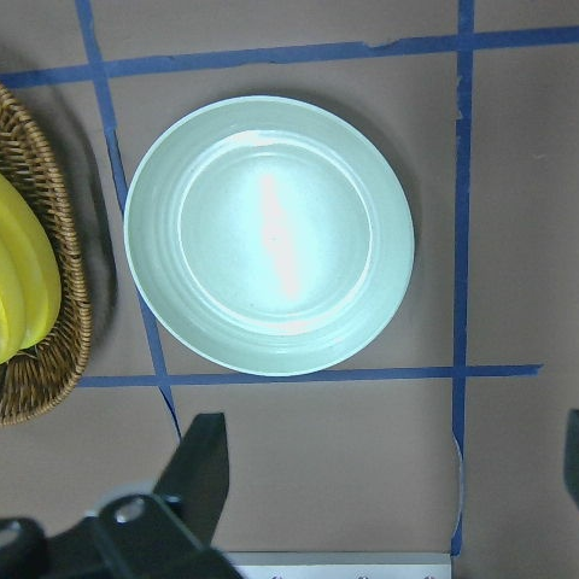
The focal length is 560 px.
Input: What's the approach-axis offset to the pale mint plate near <270, 238> from the fingertips?
Output: 24.7 cm or so.
Input: Which side of the fingers is the pale mint plate near <270, 238> on, and how far over?
Output: For the pale mint plate near <270, 238>: 7.6 cm left.
Input: I want to point straight at the pale mint plate near <270, 238>. In my camera view, up or down?
Output: Head up to aim at the pale mint plate near <270, 238>.
